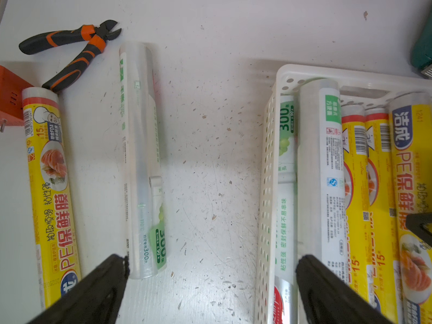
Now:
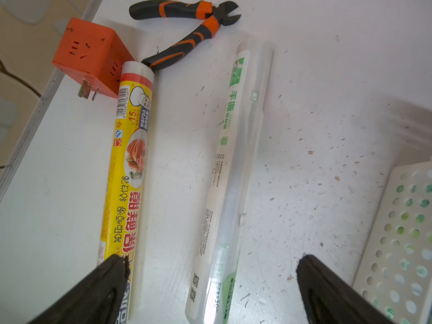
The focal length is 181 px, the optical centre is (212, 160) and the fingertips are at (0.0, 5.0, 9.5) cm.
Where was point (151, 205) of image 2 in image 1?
[83, 204]
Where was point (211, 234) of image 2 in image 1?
[130, 201]
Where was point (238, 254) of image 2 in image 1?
[159, 210]
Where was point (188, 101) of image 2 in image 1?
[95, 108]
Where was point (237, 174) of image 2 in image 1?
[140, 148]
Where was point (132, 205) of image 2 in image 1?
[59, 206]
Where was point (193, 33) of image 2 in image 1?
[82, 52]
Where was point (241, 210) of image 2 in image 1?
[151, 174]
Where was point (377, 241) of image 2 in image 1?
[264, 162]
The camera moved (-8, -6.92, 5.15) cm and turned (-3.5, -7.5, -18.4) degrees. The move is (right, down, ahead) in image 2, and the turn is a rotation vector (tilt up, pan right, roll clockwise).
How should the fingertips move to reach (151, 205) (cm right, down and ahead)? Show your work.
In image 1: (83, 204)
Lens distortion: small
With the camera's turn undone = (83, 204) rotated by (3.5, 7.5, 18.4) degrees = (111, 154)
Disparity in y = 154 - 205 = -51 px
Pixels from centre = 154 - 160 = -6 px
Depth = (focal length * move down - pixels from centre * move ahead) / disparity = (181 * (-6.92) - (-6) * 5.15) / (-51) = (-1252.52 - (-30.9)) / (-51) = -1221.62 / (-51) = 24.0 cm
Right of the camera: about -8.0 cm
Down from the camera: about 5.5 cm
From the fingertips = (right, down, depth) - fingertips = (-8.0, 5.5, 24.0) - (0.0, 5.0, 9.5) = (-8.0, 0.5, 14.5) cm
Between the fingers? no
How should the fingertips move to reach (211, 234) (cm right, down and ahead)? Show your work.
In image 1: (130, 201)
Lens distortion: small
With the camera's turn undone = (130, 201) rotated by (3.5, 7.5, 18.4) degrees = (151, 165)
Disparity in y = 165 - 234 = -69 px
Pixels from centre = 165 - 160 = 5 px
Depth = (focal length * move down - pixels from centre * move ahead) / disparity = (181 * (-6.92) - 5 * 5.15) / (-69) = (-1252.52 - 25.75) / (-69) = -1278.27 / (-69) = 18.5 cm
Right of the camera: about -0.1 cm
Down from the camera: about 7.1 cm
From the fingertips = (right, down, depth) - fingertips = (-0.1, 7.1, 18.5) - (0.0, 5.0, 9.5) = (-0.1, 2.1, 9.0) cm
Between the fingers? no
